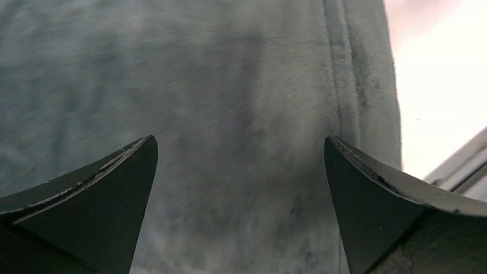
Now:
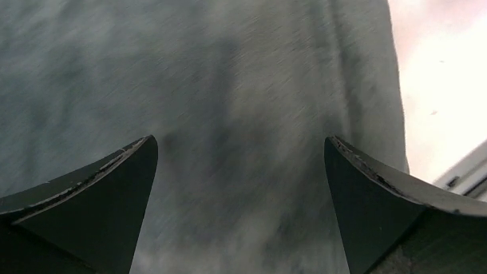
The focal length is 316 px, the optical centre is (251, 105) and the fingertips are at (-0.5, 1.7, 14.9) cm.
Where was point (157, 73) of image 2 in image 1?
[189, 61]
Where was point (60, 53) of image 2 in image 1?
[96, 39]
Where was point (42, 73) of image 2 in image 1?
[78, 57]
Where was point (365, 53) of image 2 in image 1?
[370, 54]
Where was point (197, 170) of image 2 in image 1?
[220, 154]
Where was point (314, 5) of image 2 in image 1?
[330, 9]
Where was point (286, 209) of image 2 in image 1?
[299, 193]
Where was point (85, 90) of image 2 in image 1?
[118, 75]
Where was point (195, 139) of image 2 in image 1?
[220, 124]
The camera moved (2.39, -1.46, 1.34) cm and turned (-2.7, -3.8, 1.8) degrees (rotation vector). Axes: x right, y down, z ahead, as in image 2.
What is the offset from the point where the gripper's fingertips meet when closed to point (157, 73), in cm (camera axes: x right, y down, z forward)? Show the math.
Match in image 1: (189, 61)
Lens distortion: small
Corrected for the turn = (189, 61) rotated by (2.7, 3.8, -1.8) degrees = (209, 48)
Disparity in x = 209 - 157 = 52 px
Pixels from centre = 209 - 251 = -42 px
Depth = (focal length * move right - pixels from centre * move ahead) / disparity = (316 * 2.39 - (-42) * 1.34) / 52 = (755.24 - (-56.28)) / 52 = 811.52 / 52 = 15.6 cm
Right of the camera = (x - centre x) * depth / focal length = (157 - 251) * 15.6 / 316 = -4.6 cm
Down from the camera = (y - centre y) * depth / focal length = (73 - 105) * 15.6 / 316 = -1.6 cm
Offset = (right, down, depth) - fingertips = (-4.6, -1.6, 15.6) - (-0.5, 1.7, 14.9) = (-4.1, -3.3, 0.7) cm
Between the fingers? no
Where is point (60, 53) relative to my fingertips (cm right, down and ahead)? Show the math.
Match in image 1: (96, 39)
Lens distortion: small
Corrected for the turn = (96, 39) rotated by (2.7, 3.8, -1.8) degrees = (118, 30)
Disparity in x = 118 - 60 = 58 px
Pixels from centre = 118 - 251 = -133 px
Depth = (focal length * move right - pixels from centre * move ahead) / disparity = (316 * 2.39 - (-133) * 1.34) / 58 = (755.24 - (-178.22)) / 58 = 933.46 / 58 = 16.1 cm
Right of the camera ≈ -9.9 cm
Down from the camera ≈ -2.7 cm
Offset = (right, down, depth) - fingertips = (-9.9, -2.7, 16.1) - (-0.5, 1.7, 14.9) = (-9.4, -4.4, 1.2) cm
Between the fingers? no
